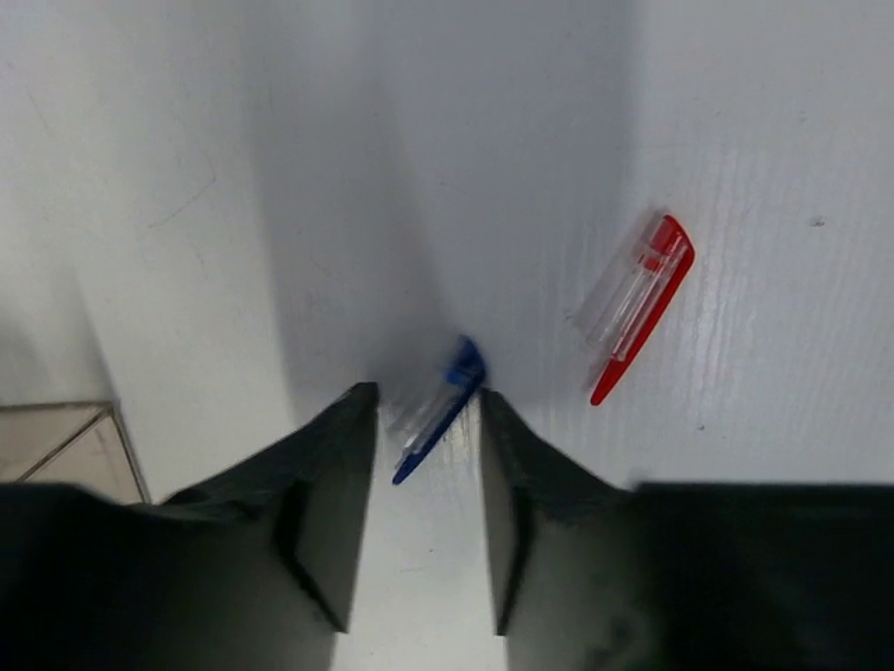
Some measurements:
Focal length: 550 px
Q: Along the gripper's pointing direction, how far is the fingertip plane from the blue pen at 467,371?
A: 0.6 centimetres.
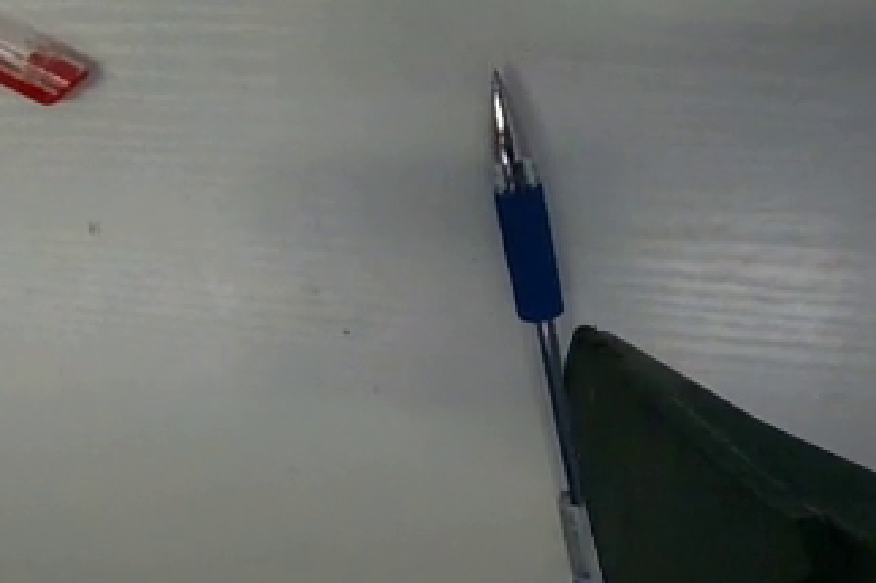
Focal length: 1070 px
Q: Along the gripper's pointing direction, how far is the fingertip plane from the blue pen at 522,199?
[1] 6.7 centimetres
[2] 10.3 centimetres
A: 1
